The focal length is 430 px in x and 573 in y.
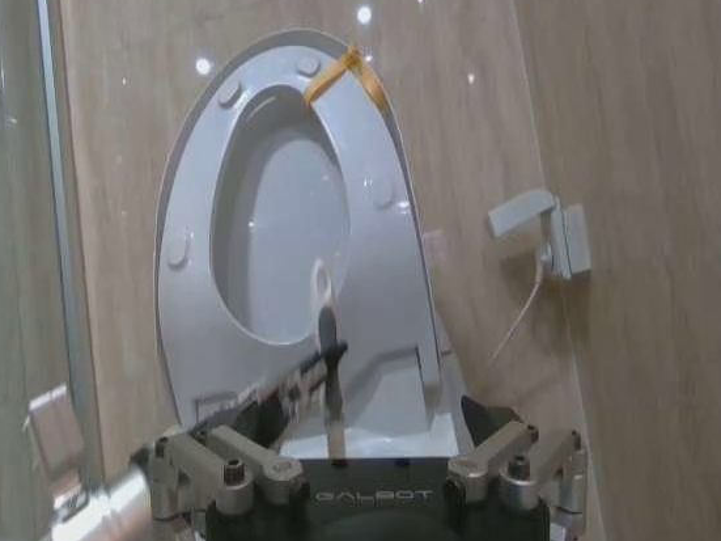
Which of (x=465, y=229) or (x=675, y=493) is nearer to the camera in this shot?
(x=675, y=493)

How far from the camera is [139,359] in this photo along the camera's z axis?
0.914m

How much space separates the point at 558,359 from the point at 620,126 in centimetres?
34.4

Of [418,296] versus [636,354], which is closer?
[418,296]

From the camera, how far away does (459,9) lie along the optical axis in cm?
92.3

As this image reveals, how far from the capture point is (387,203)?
0.546 m

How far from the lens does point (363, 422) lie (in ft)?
1.786

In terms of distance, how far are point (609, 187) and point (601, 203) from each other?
0.035 m

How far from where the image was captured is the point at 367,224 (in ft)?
1.784

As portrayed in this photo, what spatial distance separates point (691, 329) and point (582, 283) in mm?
275

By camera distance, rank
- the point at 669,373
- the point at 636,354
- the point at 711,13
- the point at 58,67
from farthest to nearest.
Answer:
the point at 58,67 → the point at 636,354 → the point at 669,373 → the point at 711,13

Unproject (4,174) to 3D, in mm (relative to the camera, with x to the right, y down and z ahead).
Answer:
(-849, -171, 970)

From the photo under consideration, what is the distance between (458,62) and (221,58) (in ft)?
1.749

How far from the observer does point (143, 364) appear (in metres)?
0.910

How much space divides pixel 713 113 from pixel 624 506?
1.690ft

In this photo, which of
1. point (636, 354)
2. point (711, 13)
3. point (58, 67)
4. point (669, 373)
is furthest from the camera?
point (58, 67)

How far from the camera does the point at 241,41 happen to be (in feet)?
3.175

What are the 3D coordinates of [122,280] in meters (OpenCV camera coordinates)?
(-0.549, 0.018, 0.947)

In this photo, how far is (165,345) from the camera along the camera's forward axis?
56.3 centimetres

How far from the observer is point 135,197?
96.6 centimetres

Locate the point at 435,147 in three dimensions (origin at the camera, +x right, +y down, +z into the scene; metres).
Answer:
(0.154, -0.192, 0.891)

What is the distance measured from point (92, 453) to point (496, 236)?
0.916 m

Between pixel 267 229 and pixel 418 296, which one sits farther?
pixel 267 229
